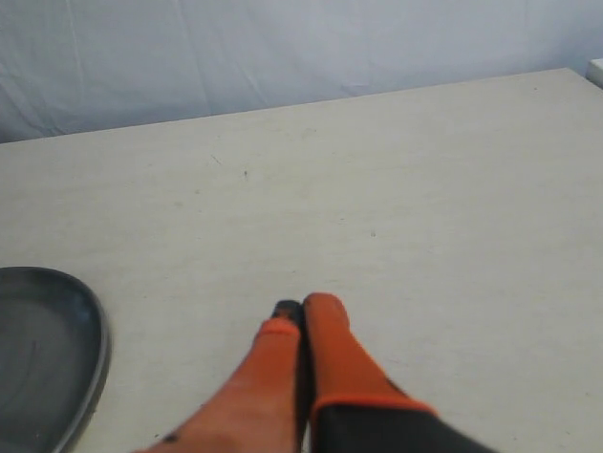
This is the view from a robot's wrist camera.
Find the distance between the point at column 109, row 215 and the camera.

Looks like 48.4cm.

Which is farther from the spot the photo was taken from, the point at column 414, row 357 or the point at column 76, row 183?

The point at column 76, row 183 lies farther out.

Work out which of the point at column 161, row 305 and the point at column 312, row 49 is closer to the camera.

The point at column 161, row 305 is closer.

Estimate the distance from the camera to the point at column 58, row 337.

35.4cm, roughly.

Checking: how far is the point at column 36, row 93 from my camera right now?

Somewhere near 65.7cm.

